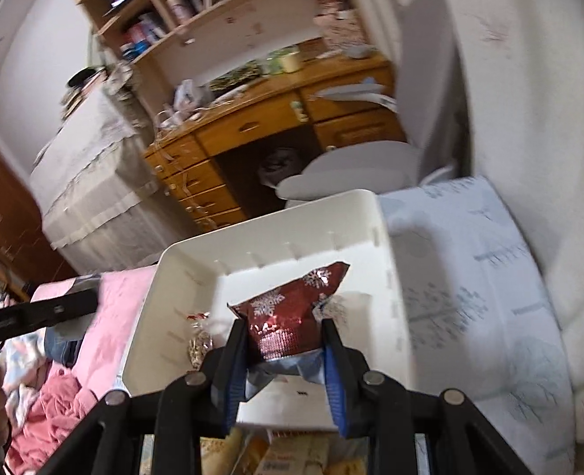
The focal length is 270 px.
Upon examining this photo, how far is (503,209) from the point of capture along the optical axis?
0.303 m

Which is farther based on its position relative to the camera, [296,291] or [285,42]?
[285,42]

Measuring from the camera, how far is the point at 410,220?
36.1 cm

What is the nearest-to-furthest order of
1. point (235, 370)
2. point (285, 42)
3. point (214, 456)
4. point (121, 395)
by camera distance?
point (121, 395) → point (235, 370) → point (214, 456) → point (285, 42)

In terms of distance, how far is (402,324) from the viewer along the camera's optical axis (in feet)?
0.613

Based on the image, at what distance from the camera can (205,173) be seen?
4.081 feet

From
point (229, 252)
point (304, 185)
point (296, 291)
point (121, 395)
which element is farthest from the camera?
point (304, 185)

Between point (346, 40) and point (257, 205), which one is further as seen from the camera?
point (257, 205)

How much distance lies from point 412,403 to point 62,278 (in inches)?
145.97

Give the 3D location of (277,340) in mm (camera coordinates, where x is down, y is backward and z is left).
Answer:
(40, -101, 6)

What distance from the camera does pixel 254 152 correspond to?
157.0 cm

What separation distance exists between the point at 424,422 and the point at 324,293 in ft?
0.229

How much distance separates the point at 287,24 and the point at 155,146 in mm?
934

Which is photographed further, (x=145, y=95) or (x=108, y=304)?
(x=145, y=95)

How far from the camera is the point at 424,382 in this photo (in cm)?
21.7

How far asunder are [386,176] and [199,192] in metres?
1.110

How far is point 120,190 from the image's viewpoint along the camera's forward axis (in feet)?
4.058

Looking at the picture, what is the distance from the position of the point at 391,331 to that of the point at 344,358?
0.698 feet

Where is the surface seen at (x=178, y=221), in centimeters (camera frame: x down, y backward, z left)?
(-10.0, -148.7, 66.3)

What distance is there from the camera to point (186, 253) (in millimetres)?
401

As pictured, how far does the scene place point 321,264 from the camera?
36.9cm

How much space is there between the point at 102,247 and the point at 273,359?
1.998 m

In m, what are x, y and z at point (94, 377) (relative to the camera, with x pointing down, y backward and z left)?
(0.410, -0.574, 0.592)
